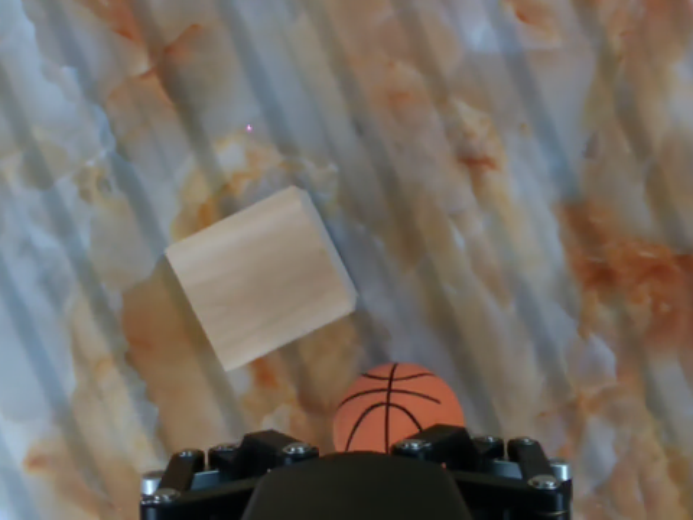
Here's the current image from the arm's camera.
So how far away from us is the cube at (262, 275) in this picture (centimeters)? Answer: Depth: 27.2 cm.
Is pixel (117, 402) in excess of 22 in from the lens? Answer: no
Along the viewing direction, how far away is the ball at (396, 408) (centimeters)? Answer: The camera is 27.8 cm from the ball at (396, 408).
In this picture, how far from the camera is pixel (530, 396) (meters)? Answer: It's roughly 0.331 m from the lens.
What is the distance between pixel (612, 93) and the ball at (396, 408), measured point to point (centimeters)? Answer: Around 18.7 cm.
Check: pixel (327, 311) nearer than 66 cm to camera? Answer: yes
